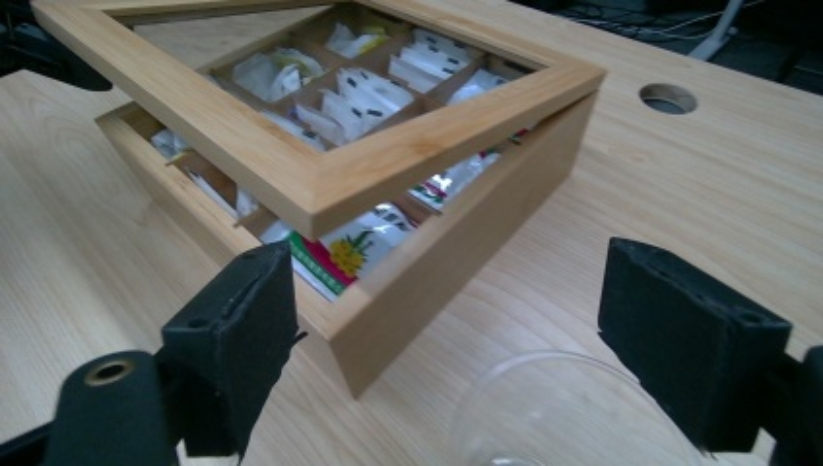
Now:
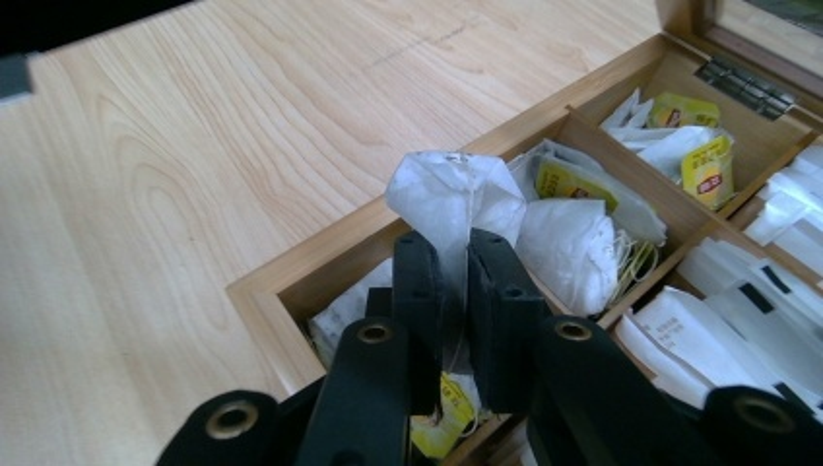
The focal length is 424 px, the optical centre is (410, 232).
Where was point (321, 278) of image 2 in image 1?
[145, 113]
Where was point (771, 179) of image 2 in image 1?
[402, 51]
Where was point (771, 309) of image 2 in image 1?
[356, 85]
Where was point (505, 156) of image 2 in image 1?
[250, 56]
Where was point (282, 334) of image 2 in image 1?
[120, 129]
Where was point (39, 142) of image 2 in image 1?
out of view
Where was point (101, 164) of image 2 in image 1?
[34, 132]
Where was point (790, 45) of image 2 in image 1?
out of view
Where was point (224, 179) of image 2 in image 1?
hidden
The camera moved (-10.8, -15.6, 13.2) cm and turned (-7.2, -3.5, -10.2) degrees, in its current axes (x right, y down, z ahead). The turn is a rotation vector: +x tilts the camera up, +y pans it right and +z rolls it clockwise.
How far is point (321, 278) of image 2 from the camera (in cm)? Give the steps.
Same point in image 1: (145, 113)
Lens distortion: small
Without the rotation = (145, 113) rotated by (7.2, 3.5, 10.2) degrees = (197, 14)
Shift in y = 14 - 278 = -264 px
Pixels from centre = 14 - 232 = -218 px
Depth = (focal length · move down - pixels from centre · move ahead) / shift = (424 · (-15.6) - (-218) · 13.2) / (-264) = (-6614.4 - (-2877.6)) / (-264) = -3736.8 / (-264) = 14.2 cm
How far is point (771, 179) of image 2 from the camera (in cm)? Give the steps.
Same point in image 1: (402, 51)
Lens distortion: small
Without the rotation = (402, 51) rotated by (7.2, 3.5, 10.2) degrees = (467, -12)
Shift in x = 467 - 771 = -304 px
Pixels from centre = 467 - 410 = 57 px
Depth = (focal length · move right - pixels from centre · move ahead) / shift = (424 · (-10.8) - 57 · 13.2) / (-304) = (-4579.2 - 752.4) / (-304) = -5331.6 / (-304) = 17.5 cm
